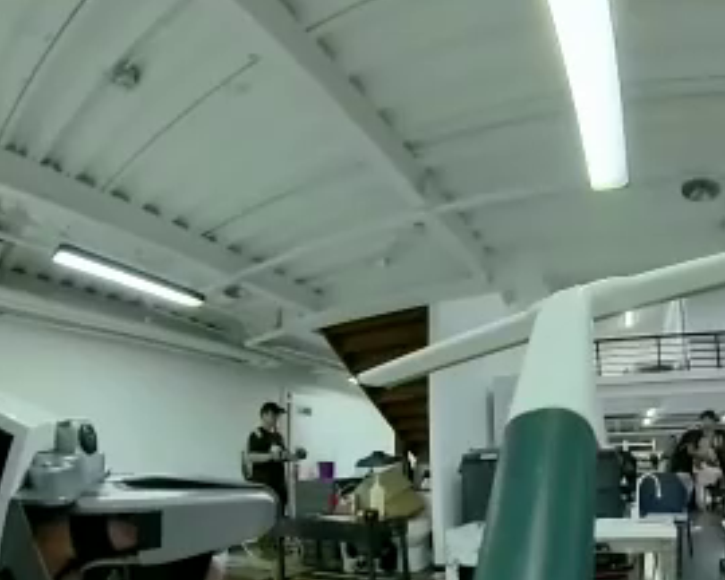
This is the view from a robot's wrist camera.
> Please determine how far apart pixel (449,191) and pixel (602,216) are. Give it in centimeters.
104.5 centimeters
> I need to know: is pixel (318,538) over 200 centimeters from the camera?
yes
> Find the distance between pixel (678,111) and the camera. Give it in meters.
1.658 meters
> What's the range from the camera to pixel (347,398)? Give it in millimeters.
5962 millimeters
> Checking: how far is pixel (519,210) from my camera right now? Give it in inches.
105.9 inches
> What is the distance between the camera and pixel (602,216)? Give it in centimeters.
254.8 centimeters
